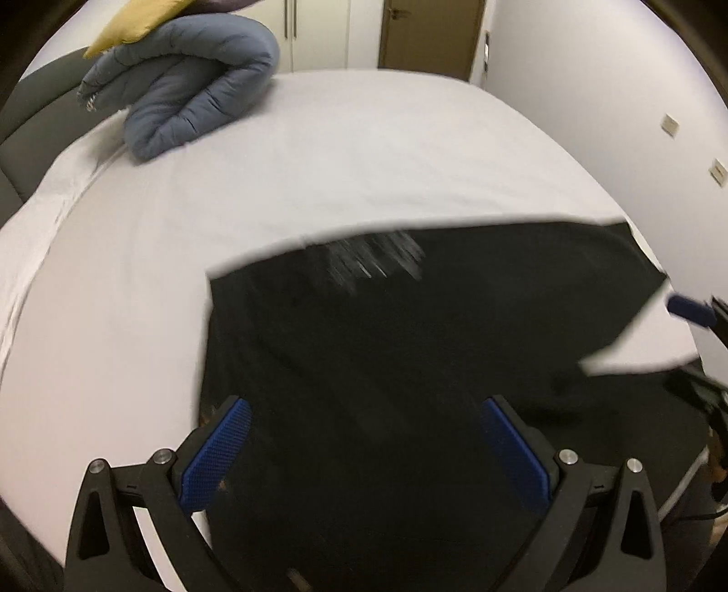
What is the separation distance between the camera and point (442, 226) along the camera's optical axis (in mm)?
329

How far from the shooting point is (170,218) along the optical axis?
341 mm

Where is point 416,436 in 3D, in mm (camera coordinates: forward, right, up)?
(197, 40, -96)

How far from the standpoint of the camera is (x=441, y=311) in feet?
0.846

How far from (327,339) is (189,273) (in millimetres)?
197

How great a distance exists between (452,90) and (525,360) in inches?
40.53

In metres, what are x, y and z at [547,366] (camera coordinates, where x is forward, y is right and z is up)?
(0.226, 0.179, -0.055)

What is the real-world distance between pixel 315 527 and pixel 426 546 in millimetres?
85

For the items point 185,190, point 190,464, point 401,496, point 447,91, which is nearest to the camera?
point 190,464

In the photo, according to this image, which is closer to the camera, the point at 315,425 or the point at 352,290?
the point at 315,425

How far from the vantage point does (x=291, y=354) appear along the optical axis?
8.94 inches

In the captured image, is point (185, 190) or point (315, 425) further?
point (185, 190)

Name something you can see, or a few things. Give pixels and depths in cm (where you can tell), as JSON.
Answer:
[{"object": "bed", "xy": [318, 150], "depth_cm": 43.1}, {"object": "black fabric pants", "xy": [409, 342], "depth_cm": 23.9}, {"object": "rolled grey-blue quilted duvet", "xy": [182, 86]}]

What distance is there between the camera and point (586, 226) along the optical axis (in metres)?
0.358

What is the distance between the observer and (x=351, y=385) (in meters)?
0.217

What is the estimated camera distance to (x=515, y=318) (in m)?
0.255

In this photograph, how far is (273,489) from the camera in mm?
169

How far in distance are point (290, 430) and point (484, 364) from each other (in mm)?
173
